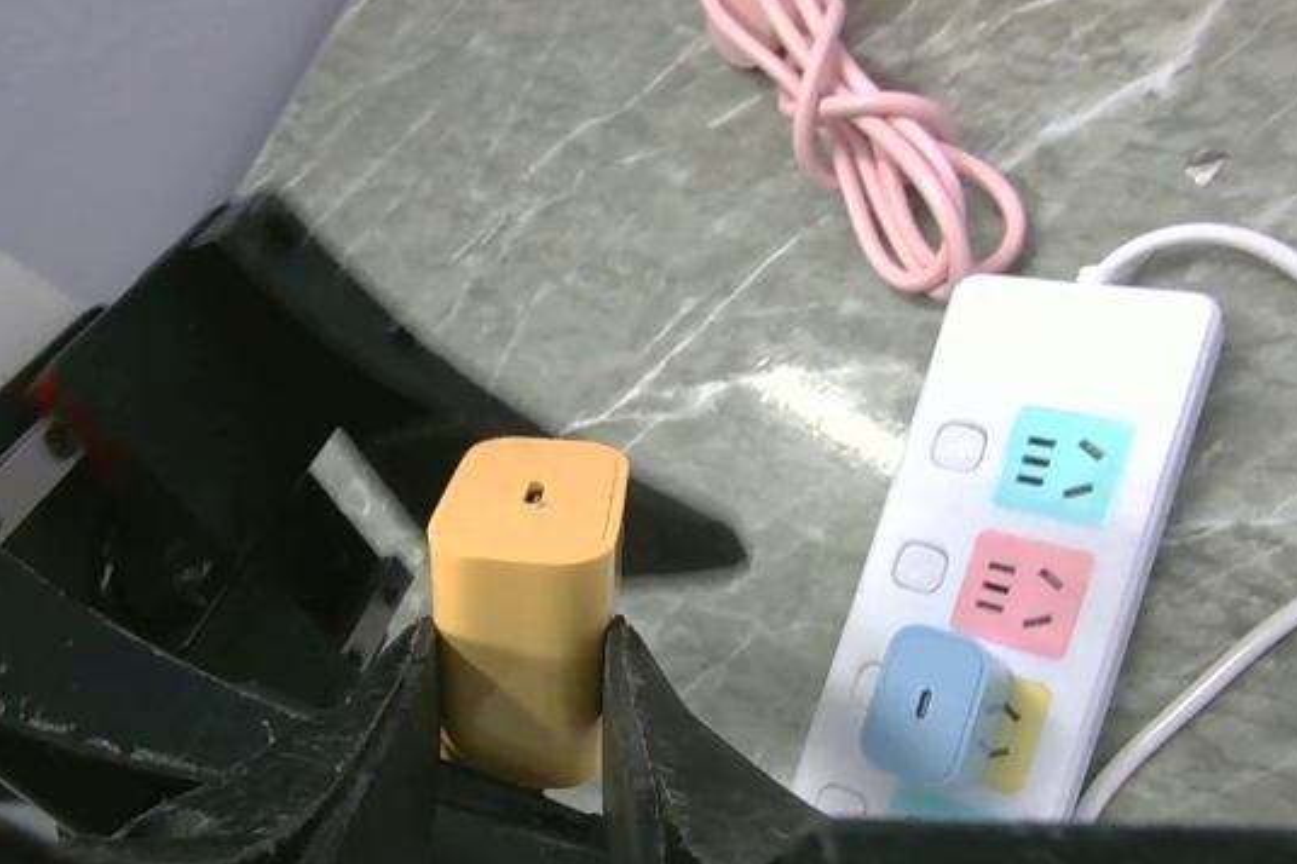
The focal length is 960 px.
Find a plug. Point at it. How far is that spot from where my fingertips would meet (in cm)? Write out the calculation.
Where the fingertips would meet: at (520, 651), depth ≈ 14.9 cm
Plug: at (937, 700), depth ≈ 25.9 cm
Forward = object depth - fingertip depth = 25.9 - 14.9 = 11.0 cm
Right of the fingertips ≈ 11.0 cm
Down from the fingertips ≈ 2.7 cm
Straight-line distance = √(forward² + right² + down²) = √(11.0² + 11.0² + 2.7²) = 15.8 cm
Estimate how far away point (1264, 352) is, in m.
0.29
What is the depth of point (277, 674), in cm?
18.9
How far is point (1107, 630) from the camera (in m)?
0.28
